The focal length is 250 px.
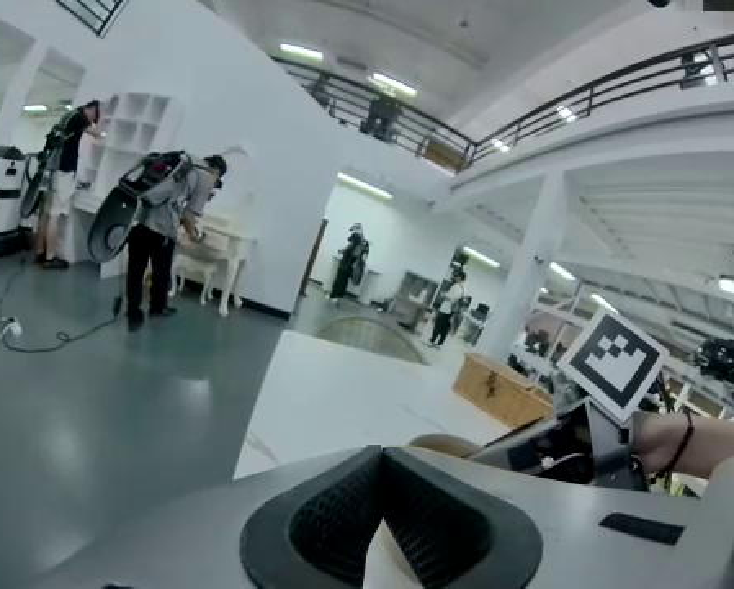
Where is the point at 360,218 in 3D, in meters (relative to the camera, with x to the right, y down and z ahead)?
(-0.140, -1.590, 5.112)

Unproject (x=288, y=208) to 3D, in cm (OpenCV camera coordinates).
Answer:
(-81.7, -90.6, 250.8)

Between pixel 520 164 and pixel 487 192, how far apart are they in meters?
0.692

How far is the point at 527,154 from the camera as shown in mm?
2212

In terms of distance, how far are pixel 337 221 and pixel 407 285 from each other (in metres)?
2.002

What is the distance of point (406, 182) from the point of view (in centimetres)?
428.3

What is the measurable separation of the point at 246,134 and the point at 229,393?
2.469 m

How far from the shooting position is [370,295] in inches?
206.80

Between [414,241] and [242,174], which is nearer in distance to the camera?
[242,174]

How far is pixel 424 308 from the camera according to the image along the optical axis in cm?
541.0

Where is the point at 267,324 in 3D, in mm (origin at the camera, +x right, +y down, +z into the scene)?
(-992, 287, 2357)

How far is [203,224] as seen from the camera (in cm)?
207.7

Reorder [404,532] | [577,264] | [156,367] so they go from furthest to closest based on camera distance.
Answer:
[577,264] > [156,367] > [404,532]

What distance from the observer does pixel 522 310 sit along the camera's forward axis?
1905 mm

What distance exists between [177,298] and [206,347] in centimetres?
92.1

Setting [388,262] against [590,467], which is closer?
[590,467]

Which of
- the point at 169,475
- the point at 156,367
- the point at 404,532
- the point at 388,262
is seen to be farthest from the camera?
the point at 388,262

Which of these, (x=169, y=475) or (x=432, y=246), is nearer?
(x=169, y=475)

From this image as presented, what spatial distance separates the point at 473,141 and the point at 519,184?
7.549ft

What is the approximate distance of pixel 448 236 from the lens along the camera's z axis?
5.360 m

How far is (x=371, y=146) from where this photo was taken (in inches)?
154.92

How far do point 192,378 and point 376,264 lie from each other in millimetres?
4406

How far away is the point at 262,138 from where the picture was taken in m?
2.287
